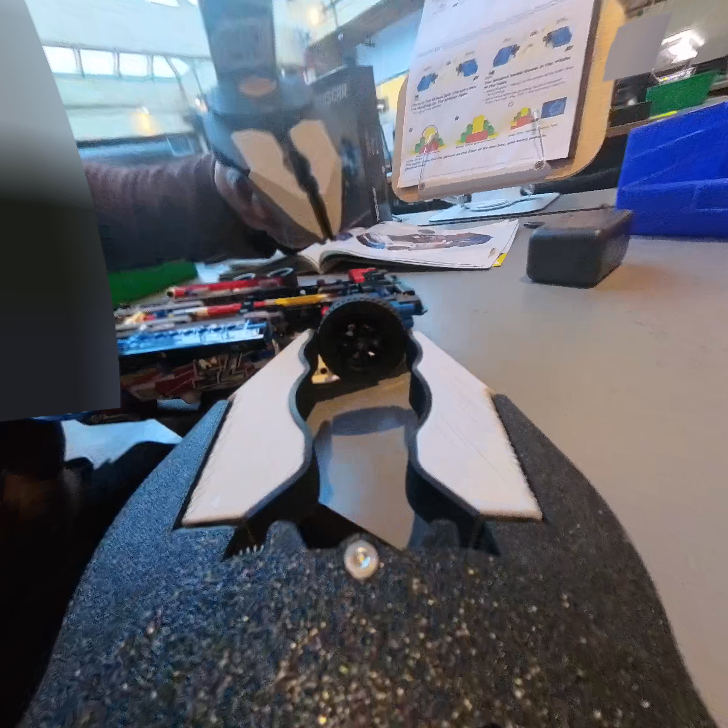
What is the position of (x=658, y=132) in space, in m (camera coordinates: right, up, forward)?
(0.318, 0.250, 0.330)

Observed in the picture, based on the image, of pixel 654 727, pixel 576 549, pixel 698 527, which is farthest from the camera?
pixel 698 527

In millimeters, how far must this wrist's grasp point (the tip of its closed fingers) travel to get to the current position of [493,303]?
176

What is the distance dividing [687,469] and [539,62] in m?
0.630

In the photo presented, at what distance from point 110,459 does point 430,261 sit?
14.54 inches

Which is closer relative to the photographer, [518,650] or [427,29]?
[518,650]

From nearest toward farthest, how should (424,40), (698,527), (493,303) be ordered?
(698,527) < (493,303) < (424,40)

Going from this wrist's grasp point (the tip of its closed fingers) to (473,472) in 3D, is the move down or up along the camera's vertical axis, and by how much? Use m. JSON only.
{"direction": "down", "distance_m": 0.039}

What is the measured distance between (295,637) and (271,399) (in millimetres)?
60

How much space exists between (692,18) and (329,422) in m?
6.294

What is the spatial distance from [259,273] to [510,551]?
1.844ft

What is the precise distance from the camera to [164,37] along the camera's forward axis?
4.499 metres

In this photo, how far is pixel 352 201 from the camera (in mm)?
602

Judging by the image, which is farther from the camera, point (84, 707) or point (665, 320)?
point (665, 320)

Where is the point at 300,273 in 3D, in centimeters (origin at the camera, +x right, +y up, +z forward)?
(-10.5, 15.0, 50.7)

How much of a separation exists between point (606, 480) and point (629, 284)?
0.213m

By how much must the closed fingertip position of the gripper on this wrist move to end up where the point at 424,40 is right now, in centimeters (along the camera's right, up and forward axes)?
(11.3, 58.6, 41.4)

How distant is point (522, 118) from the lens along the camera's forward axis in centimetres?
48.7

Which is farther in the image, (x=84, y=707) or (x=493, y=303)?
(x=493, y=303)

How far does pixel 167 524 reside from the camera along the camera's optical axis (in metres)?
0.060

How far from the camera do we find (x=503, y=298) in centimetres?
28.1

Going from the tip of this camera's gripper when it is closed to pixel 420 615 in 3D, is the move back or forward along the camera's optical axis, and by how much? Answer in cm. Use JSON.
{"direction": "back", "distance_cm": 10.8}

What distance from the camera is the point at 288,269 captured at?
27.3 cm

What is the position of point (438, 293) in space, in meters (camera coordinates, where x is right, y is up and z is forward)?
(0.079, 0.075, 0.323)

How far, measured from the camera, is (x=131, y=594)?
0.050 metres

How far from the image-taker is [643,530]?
4.18 inches

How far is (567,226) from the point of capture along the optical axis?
26.2 cm
